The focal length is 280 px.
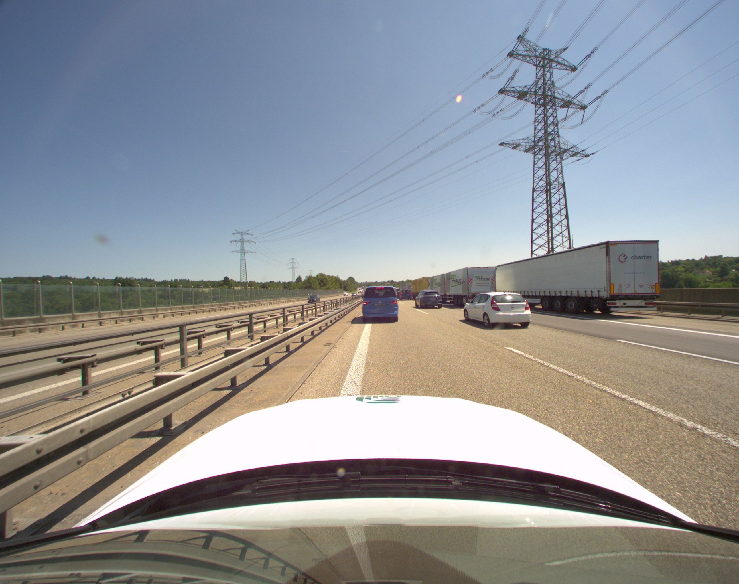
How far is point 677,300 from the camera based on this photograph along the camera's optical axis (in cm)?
1562

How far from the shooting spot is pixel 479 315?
12.5m

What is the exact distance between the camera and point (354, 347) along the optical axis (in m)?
7.74

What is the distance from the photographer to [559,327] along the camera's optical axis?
11043 mm

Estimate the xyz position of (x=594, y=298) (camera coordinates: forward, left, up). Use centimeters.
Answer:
(1597, -1272, -46)

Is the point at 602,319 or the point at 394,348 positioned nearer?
the point at 394,348

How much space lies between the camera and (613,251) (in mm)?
14107

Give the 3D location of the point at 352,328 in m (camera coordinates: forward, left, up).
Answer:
(12.06, 0.96, -1.64)

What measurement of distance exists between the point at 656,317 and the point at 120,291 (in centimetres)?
3973

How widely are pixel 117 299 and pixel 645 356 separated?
35658 mm

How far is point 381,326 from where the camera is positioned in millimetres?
12485

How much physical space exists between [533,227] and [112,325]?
76079 millimetres

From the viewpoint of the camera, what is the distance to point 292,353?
6.77m

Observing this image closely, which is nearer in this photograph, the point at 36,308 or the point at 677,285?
the point at 677,285

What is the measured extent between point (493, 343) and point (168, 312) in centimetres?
3338

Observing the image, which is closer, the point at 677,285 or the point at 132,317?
the point at 677,285

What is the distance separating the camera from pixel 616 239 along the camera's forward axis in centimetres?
1391

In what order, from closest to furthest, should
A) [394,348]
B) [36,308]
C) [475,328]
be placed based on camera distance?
[394,348], [475,328], [36,308]

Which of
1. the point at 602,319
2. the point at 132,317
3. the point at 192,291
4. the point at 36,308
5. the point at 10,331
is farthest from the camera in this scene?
the point at 192,291

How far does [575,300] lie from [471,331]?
10810 mm

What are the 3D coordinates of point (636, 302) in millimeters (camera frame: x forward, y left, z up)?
(14031, -13289, -581)

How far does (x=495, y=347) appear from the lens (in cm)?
745

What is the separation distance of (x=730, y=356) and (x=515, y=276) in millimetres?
19017
